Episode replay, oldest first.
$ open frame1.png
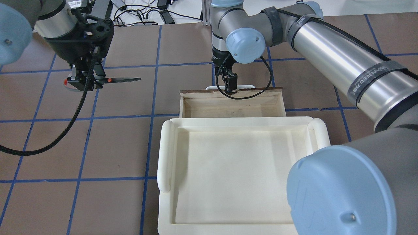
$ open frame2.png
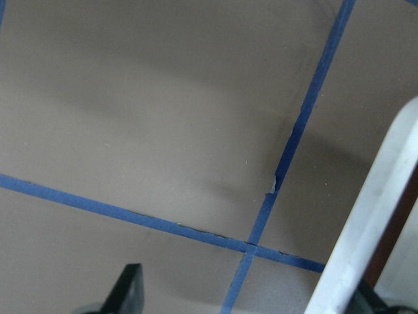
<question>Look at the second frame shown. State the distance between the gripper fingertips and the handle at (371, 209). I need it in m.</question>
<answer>approx. 0.076m</answer>
